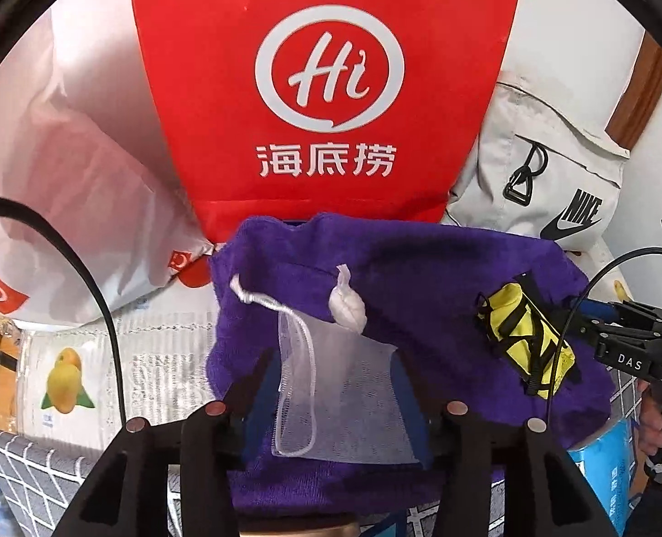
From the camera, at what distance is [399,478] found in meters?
0.126

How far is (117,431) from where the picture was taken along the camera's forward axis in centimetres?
14.4

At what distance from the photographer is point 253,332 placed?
17.9cm

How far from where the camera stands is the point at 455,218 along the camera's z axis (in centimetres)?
28.1

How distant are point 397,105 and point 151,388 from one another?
10.54 inches

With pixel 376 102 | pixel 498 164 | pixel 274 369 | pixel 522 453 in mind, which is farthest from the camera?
pixel 498 164

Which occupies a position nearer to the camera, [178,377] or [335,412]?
[335,412]

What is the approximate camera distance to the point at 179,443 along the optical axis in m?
0.063

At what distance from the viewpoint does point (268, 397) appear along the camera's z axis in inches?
3.51

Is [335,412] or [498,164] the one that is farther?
[498,164]

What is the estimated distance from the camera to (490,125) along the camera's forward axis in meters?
0.202

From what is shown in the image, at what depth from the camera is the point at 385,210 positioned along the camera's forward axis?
0.230 metres

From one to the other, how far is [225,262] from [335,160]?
114mm

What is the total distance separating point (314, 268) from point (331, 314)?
0.042 meters

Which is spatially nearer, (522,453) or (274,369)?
(522,453)

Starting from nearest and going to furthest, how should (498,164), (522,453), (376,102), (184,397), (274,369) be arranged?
1. (522,453)
2. (274,369)
3. (376,102)
4. (184,397)
5. (498,164)

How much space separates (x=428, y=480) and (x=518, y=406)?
105 mm

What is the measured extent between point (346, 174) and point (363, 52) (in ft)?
0.303

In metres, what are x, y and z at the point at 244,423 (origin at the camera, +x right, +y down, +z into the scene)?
(-0.025, 0.043, 0.068)

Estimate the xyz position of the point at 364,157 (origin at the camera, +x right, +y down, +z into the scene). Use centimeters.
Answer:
(2.3, -7.8, 18.5)

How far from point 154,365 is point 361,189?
0.708 ft

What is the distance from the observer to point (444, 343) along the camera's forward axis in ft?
0.654

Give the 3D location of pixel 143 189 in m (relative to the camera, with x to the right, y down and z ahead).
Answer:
(-0.147, -0.064, 0.178)
